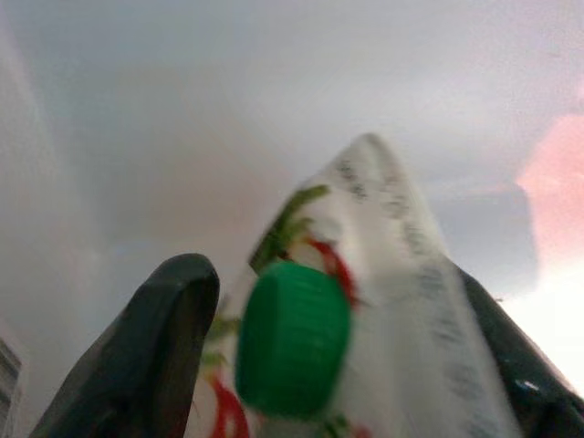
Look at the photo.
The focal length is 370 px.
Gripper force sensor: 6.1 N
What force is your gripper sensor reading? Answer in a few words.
6.1 N
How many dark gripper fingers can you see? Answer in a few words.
Two fingers
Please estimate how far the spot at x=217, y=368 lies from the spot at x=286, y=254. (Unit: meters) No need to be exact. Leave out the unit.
0.03
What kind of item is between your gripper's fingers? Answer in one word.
Pouch
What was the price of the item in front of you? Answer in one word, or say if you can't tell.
Unknown
